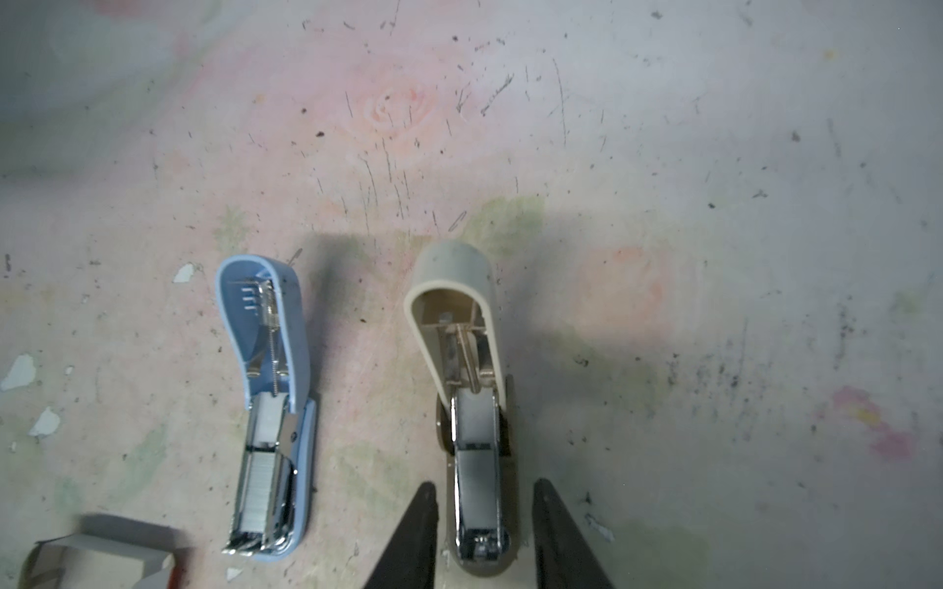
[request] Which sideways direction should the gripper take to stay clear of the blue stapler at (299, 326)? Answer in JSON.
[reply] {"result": "right"}
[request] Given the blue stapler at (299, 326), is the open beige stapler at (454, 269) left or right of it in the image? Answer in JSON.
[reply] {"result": "right"}
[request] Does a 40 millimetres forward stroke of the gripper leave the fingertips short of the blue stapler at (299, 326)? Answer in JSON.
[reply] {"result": true}
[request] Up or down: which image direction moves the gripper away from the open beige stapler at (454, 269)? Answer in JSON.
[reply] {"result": "down"}
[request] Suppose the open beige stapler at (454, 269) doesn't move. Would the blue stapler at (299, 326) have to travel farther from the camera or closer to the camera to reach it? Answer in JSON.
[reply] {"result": "closer"}
